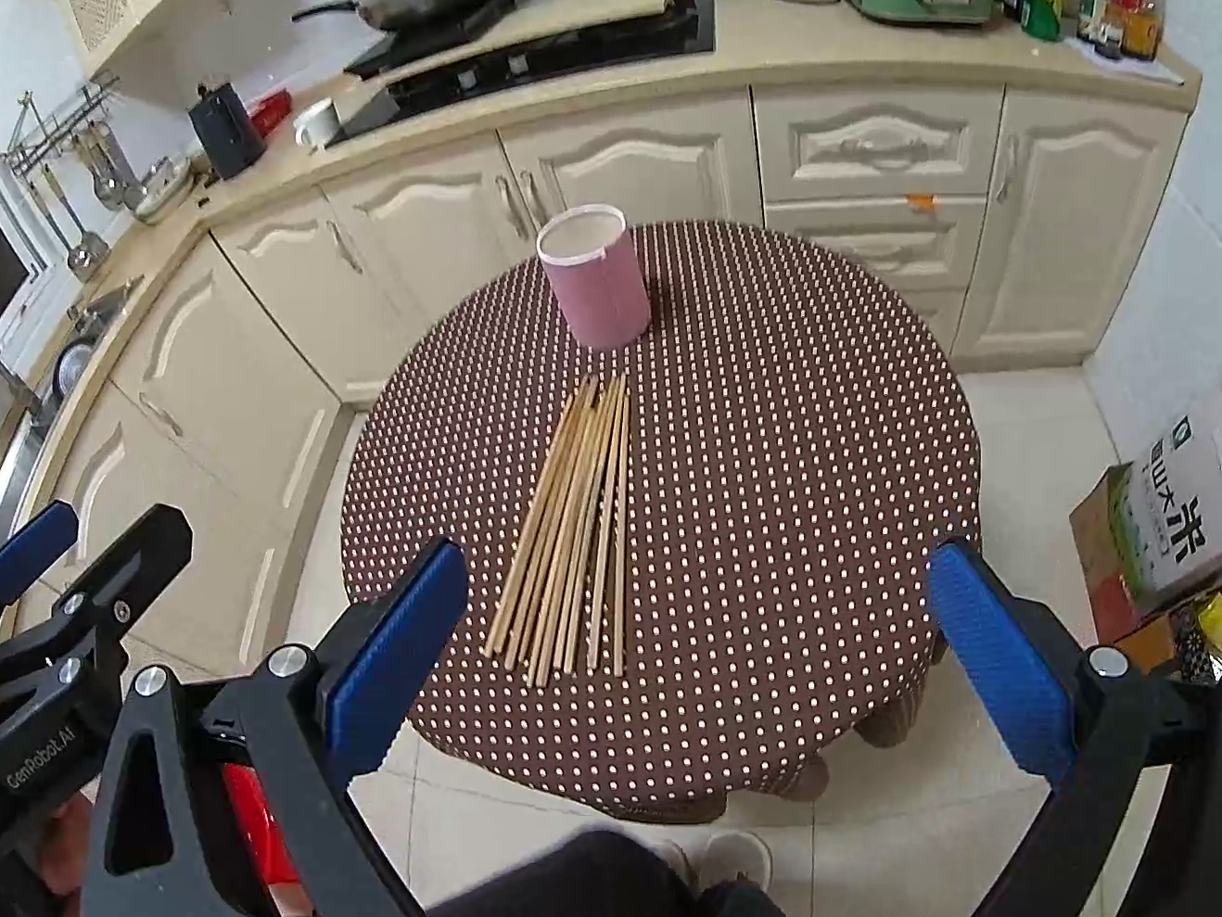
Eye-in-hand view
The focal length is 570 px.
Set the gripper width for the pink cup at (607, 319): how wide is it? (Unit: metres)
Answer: Something like 0.077 m.
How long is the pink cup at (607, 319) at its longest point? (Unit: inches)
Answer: 5.3 in.
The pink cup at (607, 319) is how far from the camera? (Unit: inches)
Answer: The camera is 19.8 in from the pink cup at (607, 319).
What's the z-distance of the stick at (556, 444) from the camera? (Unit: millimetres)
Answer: 462 mm, roughly.
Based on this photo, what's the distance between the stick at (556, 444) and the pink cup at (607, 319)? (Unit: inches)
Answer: 4.8 in or so.
